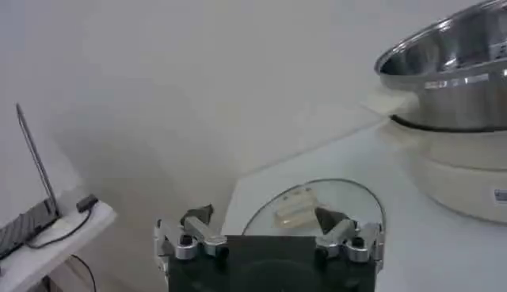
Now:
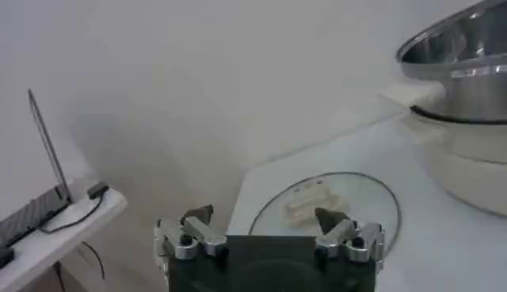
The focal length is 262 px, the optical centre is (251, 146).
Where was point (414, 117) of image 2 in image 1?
[394, 125]
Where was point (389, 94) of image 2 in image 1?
[369, 104]
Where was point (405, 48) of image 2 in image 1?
[384, 59]
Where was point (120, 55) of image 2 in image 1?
[108, 67]
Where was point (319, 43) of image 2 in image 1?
[305, 53]
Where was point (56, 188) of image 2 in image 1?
[45, 202]
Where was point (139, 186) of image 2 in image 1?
[130, 197]
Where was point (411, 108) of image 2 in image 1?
[391, 117]
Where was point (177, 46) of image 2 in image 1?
[166, 57]
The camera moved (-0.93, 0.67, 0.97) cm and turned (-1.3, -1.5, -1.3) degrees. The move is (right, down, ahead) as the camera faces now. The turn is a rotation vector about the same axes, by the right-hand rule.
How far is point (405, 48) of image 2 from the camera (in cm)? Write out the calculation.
In image 1: (384, 59)
Lens distortion: small
With the camera's turn undone = (384, 59) rotated by (1.3, 1.5, 1.3) degrees = (396, 54)
Shift in x = 396 - 405 = -9 px, too small to triangulate
Depth ≈ 40.9 cm
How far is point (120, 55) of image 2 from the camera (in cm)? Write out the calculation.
In image 1: (108, 67)
Lens distortion: small
With the camera's turn undone = (108, 67) rotated by (1.3, 1.5, 1.3) degrees = (118, 58)
Shift in y = 58 - 55 = 3 px, too small to triangulate
Depth ≈ 73.4 cm
